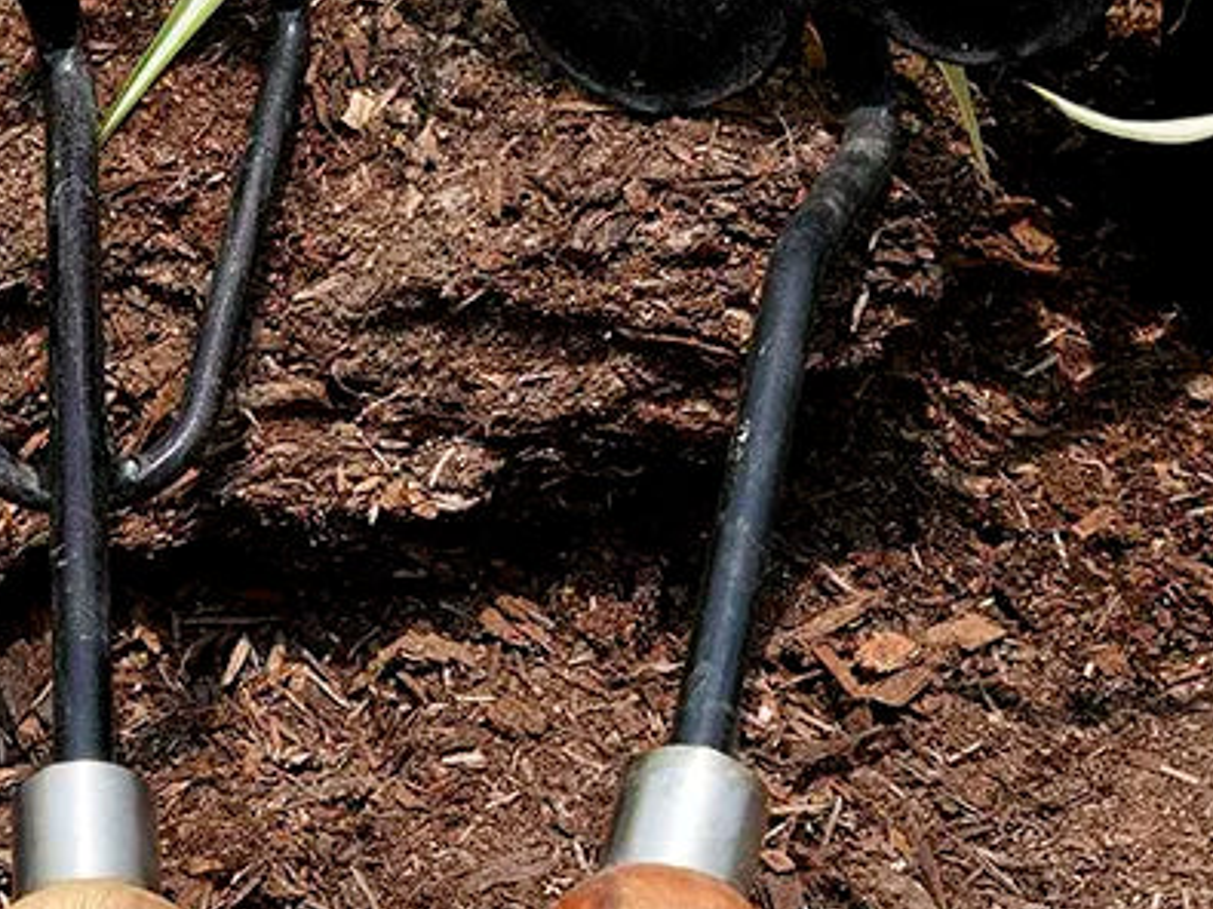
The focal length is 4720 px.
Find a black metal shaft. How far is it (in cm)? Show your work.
Location: (781, 385)
Opposite edges: (689, 741), (867, 35)
Apparent size = √((867 − 689)² + (741 − 35)²) = 728 px
True size ≈ 9.1 cm
Distance from the camera = focal length × true size / apparent size = 4720 × 9.1 / 728 = 59.0 cm
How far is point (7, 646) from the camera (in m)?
0.654
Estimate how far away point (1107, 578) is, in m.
0.652
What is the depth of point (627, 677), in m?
0.645
